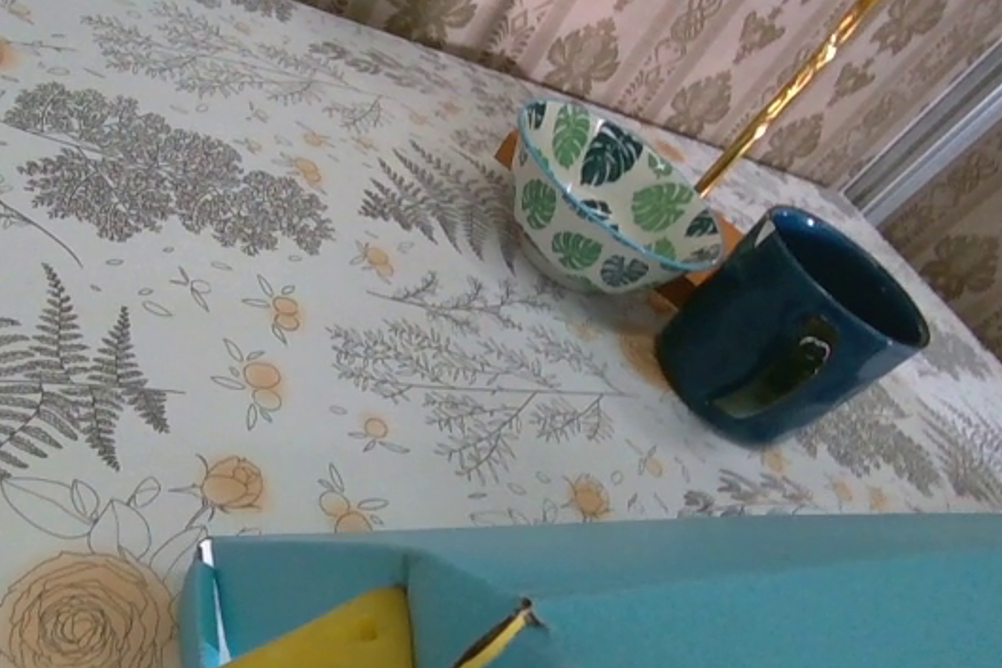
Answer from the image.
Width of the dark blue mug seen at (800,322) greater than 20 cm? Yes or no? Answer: no
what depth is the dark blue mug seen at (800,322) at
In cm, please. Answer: about 30.8 cm
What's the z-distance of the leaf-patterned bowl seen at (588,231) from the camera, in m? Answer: about 0.325 m
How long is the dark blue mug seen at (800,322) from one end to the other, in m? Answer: about 0.116 m
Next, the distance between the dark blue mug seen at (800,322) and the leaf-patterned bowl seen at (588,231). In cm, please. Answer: about 9.6 cm
